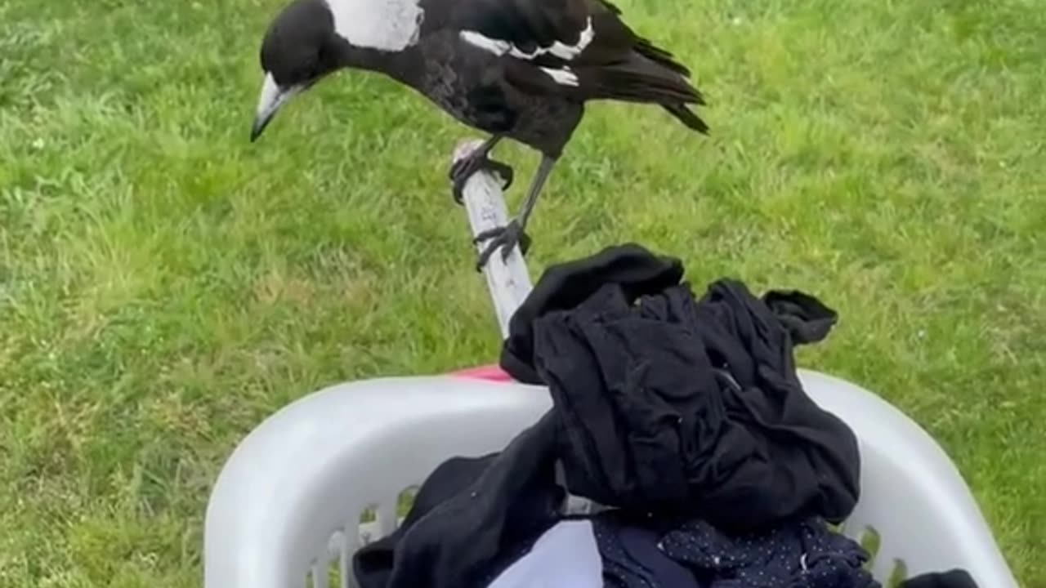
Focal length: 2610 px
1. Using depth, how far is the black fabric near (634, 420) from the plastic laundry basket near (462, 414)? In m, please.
0.162 meters
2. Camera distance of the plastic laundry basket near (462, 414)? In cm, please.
147.2 centimeters
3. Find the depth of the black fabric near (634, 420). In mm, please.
1339 millimeters
